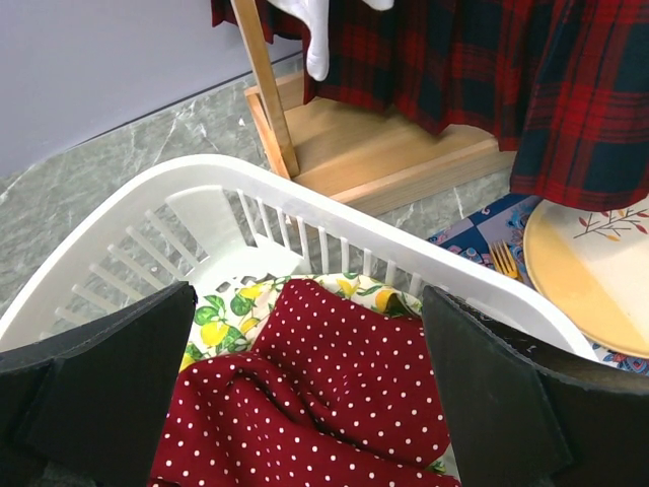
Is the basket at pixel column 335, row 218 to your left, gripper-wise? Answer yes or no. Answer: No
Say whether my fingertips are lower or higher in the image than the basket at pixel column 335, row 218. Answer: Lower
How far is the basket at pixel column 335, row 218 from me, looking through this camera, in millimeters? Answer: About 311 millimeters
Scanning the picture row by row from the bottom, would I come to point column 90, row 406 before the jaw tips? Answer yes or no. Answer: Yes
